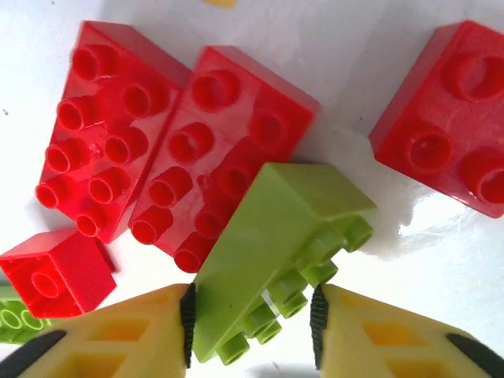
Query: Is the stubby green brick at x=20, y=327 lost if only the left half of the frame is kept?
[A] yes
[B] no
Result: [B]
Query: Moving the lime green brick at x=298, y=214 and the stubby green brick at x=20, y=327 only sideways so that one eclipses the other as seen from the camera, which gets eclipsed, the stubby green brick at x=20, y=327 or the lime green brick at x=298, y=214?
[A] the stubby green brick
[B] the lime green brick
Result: [A]
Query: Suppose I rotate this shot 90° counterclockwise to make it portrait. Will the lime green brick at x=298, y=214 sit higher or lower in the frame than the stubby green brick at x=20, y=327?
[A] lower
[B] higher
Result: [B]
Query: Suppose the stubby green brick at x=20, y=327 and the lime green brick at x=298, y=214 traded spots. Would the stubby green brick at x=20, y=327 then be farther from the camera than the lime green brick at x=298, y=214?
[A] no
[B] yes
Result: [A]
